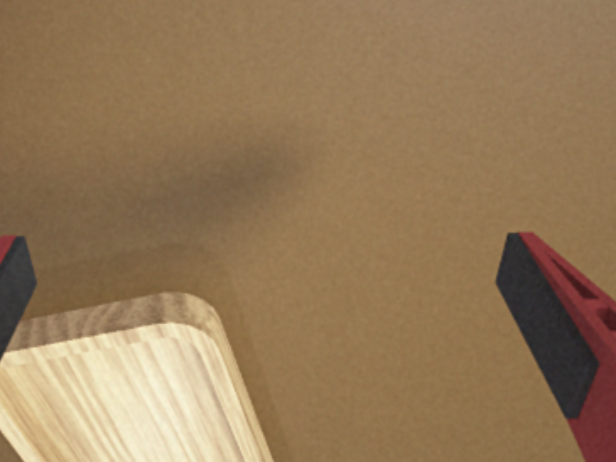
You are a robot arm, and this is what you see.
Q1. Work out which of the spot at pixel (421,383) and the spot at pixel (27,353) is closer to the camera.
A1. the spot at pixel (27,353)

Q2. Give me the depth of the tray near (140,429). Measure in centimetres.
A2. 29 cm

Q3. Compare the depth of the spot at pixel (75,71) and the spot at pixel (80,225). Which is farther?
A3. the spot at pixel (80,225)

